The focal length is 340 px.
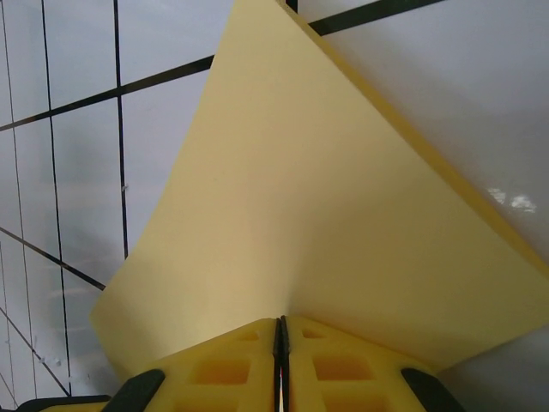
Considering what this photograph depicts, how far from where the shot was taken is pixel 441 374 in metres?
0.07

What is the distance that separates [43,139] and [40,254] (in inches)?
3.62

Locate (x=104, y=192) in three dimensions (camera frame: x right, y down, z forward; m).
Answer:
(-0.087, -0.009, 0.172)

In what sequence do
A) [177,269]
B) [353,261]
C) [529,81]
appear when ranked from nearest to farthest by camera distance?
[529,81]
[353,261]
[177,269]

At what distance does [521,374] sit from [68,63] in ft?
0.77

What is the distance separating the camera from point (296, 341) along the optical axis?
0.242 ft

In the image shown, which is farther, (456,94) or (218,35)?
(218,35)

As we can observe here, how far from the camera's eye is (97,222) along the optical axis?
0.596 feet

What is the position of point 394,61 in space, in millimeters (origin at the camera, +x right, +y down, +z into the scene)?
(25, -31, 71)

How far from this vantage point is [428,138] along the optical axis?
0.07 meters

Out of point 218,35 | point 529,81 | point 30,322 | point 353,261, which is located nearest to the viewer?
point 529,81

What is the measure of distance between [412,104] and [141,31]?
0.12 meters

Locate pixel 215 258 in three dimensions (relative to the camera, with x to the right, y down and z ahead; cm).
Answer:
(-1.9, 1.6, 11.2)

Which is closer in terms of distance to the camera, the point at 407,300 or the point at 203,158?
the point at 407,300

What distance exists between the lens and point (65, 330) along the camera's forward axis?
9.32 inches

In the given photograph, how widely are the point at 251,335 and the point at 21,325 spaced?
0.36 m

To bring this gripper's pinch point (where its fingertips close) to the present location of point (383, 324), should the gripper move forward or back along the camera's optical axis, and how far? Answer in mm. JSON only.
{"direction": "back", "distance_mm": 19}

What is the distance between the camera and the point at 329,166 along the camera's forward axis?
7.8 centimetres

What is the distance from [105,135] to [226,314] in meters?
0.11

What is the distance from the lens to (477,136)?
0.06 m

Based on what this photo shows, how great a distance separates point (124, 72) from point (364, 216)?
0.421 feet

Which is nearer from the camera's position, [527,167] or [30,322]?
[527,167]

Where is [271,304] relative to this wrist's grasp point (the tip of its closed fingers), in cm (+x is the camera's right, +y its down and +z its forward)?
(-0.3, -0.7, 0.4)

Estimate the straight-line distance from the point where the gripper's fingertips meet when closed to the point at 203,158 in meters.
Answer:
0.06

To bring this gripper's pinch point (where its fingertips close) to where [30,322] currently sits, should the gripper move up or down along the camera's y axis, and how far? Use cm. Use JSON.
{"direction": "down", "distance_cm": 6.7}

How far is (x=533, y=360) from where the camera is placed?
0.194 ft

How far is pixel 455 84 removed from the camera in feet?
0.21
